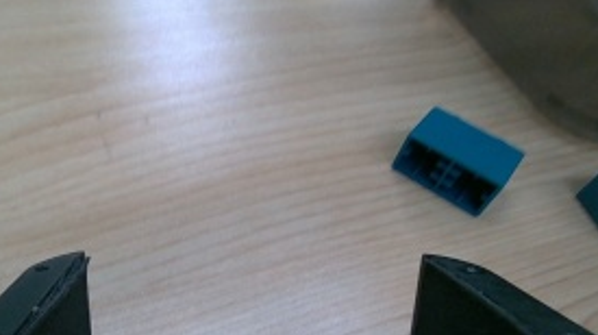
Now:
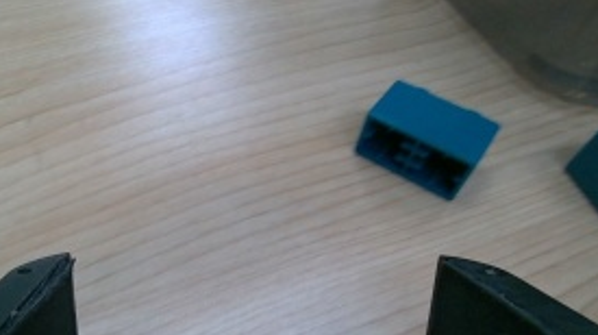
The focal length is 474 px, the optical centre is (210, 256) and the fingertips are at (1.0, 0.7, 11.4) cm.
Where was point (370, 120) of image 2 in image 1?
[410, 140]
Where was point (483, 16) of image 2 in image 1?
[507, 55]
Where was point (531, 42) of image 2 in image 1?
[550, 83]
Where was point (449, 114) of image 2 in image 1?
[480, 139]
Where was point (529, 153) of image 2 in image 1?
[546, 180]
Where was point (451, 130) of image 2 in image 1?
[482, 154]
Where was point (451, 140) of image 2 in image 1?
[482, 162]
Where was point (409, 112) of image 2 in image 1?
[446, 135]
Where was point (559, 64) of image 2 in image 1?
[575, 104]
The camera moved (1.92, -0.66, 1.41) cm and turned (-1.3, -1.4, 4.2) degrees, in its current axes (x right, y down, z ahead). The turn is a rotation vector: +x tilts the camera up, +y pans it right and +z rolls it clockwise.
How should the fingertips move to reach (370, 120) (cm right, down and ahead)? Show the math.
Same point in image 1: (410, 140)
Lens distortion: small
Corrected for the turn = (410, 140) rotated by (1.3, 1.4, -4.2) degrees = (415, 112)
Disparity in x = 415 − 370 = 45 px
Pixels from centre = 415 − 210 = 205 px
Depth = (focal length × move right − pixels from centre × move ahead) / disparity = (474 × 1.92 − 205 × 1.41) / 45 = (910.08 − 289.05) / 45 = 621.03 / 45 = 13.8 cm
Right of the camera = (x − centre x) × depth / focal length = (370 − 210) × 13.8 / 474 = 4.7 cm
Down from the camera = (y − centre y) × depth / focal length = (120 − 256) × 13.8 / 474 = -4.0 cm
From the fingertips = (right, down, depth) − fingertips = (4.7, -4.0, 13.8) − (1.0, 0.7, 11.4) = (3.7, -4.7, 2.4) cm
Would the fingertips close on that exact spot? no
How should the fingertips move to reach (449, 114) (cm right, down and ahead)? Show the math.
Same point in image 1: (480, 139)
Lens distortion: small
Corrected for the turn = (480, 139) rotated by (1.3, 1.4, -4.2) degrees = (487, 105)
Disparity in x = 487 − 449 = 38 px
Pixels from centre = 487 − 210 = 277 px
Depth = (focal length × move right − pixels from centre × move ahead) / disparity = (474 × 1.92 − 277 × 1.41) / 38 = (910.08 − 390.57) / 38 = 519.51 / 38 = 13.7 cm
Right of the camera = (x − centre x) × depth / focal length = (449 − 210) × 13.7 / 474 = 6.9 cm
Down from the camera = (y − centre y) × depth / focal length = (114 − 256) × 13.7 / 474 = -4.1 cm
From the fingertips = (right, down, depth) − fingertips = (6.9, -4.1, 13.7) − (1.0, 0.7, 11.4) = (5.9, -4.8, 2.3) cm
Would the fingertips close on that exact spot? no
